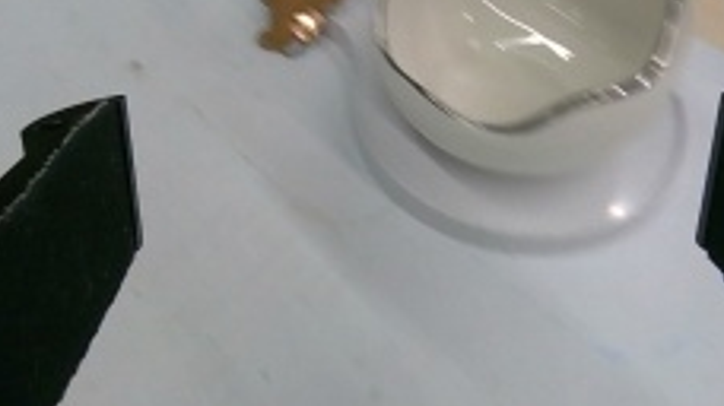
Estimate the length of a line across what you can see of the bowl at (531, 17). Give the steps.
Physical span ≈ 12.2 cm
Edge pixels: (376, 26), (684, 26)
Span in pixels = 684 - 376 = 308 px
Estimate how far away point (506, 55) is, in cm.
32.8
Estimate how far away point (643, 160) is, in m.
0.326
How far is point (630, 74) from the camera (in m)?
0.279
